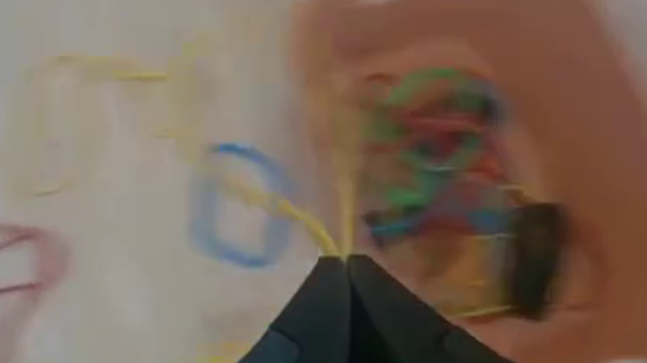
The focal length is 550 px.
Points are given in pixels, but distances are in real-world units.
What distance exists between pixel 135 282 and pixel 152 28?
5.55 inches

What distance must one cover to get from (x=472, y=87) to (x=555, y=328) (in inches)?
5.44

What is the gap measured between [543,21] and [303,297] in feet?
0.828

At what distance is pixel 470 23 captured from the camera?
1.047ft

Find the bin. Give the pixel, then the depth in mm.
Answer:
(533, 96), 311 mm

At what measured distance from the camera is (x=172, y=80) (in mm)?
302

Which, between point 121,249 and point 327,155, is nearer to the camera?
point 121,249

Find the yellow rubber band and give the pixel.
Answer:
(339, 239)

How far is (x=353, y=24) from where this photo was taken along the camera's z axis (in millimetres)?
283

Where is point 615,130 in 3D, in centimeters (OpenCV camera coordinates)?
(13.7, -2.4, 27.4)

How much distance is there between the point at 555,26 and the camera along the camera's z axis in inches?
11.16

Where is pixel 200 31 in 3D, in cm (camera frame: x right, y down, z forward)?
(-7.0, -8.5, 31.1)

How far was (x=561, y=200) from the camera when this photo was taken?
0.316m

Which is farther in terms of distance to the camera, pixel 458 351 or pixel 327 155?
pixel 327 155

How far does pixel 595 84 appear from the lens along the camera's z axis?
0.903ft

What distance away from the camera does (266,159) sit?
30.1 centimetres

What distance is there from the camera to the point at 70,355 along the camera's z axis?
0.853 ft

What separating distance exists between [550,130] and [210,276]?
0.645 feet

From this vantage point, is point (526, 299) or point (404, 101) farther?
point (404, 101)
